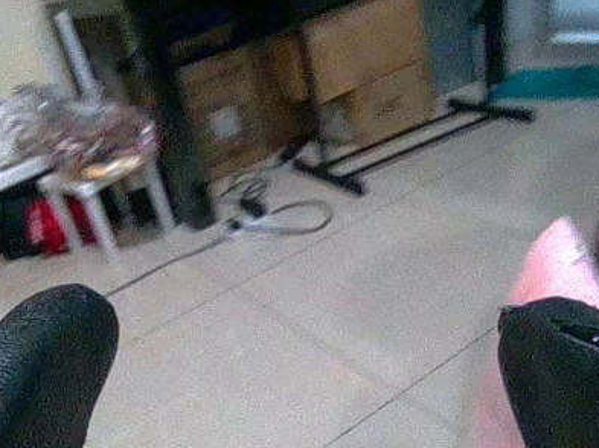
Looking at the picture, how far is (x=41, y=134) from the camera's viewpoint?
166.5cm

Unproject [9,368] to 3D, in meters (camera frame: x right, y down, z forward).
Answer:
(-0.032, 0.016, 0.066)

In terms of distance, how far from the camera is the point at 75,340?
8.2cm

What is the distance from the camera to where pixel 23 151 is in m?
1.84

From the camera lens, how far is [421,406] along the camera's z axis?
1.03 m

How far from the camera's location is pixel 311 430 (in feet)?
3.35

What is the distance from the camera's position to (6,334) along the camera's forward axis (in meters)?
0.08

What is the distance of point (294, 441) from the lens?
100.5 cm

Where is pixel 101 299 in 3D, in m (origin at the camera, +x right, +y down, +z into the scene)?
(-0.034, 0.013, 0.104)

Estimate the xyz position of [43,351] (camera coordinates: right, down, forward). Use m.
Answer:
(-0.031, 0.016, 0.073)

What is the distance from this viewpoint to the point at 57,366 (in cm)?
7.4

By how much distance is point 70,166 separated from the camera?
5.302 ft
